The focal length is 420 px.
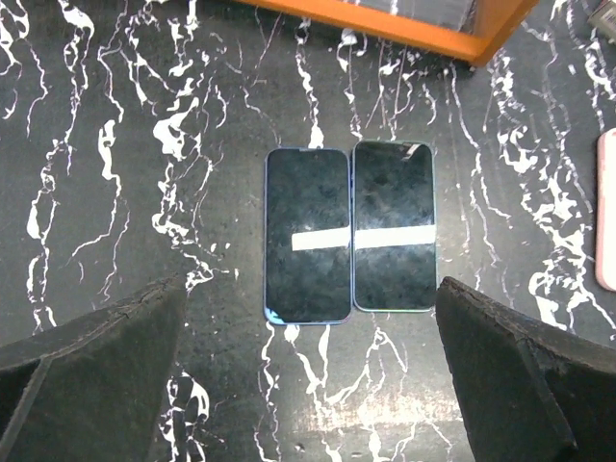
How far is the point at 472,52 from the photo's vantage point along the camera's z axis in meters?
0.367

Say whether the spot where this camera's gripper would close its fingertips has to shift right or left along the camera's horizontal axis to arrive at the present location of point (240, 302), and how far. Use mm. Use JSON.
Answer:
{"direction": "left", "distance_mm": 55}

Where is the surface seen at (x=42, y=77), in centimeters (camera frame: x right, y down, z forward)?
(-22.9, -13.3, 36.2)

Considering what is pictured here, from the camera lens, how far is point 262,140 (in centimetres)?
36.4

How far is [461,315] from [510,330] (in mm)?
30

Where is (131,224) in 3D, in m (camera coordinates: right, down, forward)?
(-0.144, -0.005, 0.343)

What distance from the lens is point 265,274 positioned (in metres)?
0.337

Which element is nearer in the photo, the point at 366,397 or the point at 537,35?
the point at 366,397

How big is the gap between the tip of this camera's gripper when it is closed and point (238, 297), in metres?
0.199

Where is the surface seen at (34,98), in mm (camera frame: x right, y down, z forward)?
(-234, -113, 358)

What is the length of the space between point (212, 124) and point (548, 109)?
313 mm

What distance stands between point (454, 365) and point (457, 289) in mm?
24

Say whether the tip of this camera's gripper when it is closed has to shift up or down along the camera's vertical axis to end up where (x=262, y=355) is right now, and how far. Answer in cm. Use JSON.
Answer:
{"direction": "down", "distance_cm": 8.0}

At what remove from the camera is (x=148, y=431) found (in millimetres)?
117

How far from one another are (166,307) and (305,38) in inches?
12.95

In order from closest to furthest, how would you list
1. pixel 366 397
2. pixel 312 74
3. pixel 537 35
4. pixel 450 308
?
pixel 450 308, pixel 366 397, pixel 312 74, pixel 537 35

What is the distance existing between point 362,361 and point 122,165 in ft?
0.841

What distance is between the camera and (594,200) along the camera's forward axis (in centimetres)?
37.3

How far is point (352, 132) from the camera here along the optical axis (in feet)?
1.217

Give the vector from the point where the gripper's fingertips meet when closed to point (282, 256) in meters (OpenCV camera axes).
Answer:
(-0.021, 0.002, 0.191)

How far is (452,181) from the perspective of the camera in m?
0.368

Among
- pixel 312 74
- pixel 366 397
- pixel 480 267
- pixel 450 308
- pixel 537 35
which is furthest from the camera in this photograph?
pixel 537 35

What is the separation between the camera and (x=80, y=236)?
1.110 feet

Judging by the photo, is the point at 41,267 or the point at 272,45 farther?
the point at 272,45

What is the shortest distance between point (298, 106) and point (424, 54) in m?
0.132

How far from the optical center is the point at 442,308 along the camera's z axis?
0.142 m

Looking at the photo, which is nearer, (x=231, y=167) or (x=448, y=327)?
(x=448, y=327)
